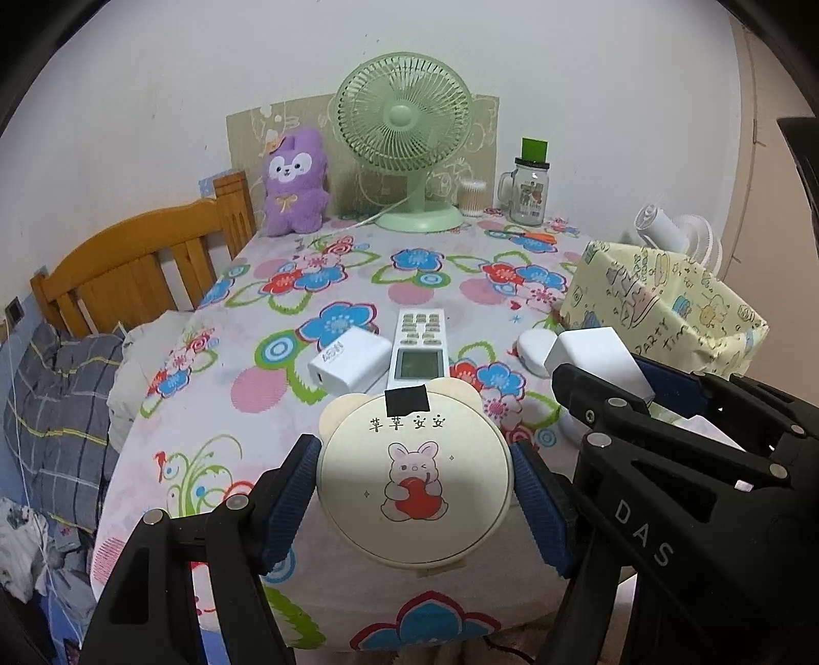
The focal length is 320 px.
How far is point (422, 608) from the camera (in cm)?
12.8
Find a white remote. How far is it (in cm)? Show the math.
Location: (419, 361)
Edges: (392, 349), (446, 345)
Span in pixels = √((446 − 392)² + (349 − 345)²) = 54 px
Actual span ≈ 4.3 cm
Depth = focal length × actual span / span in pixels = 320 × 4.3 / 54 = 25.5 cm
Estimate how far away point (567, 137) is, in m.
0.563
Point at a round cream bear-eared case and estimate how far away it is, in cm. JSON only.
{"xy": [416, 488], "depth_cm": 10.5}
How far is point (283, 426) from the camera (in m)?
0.222
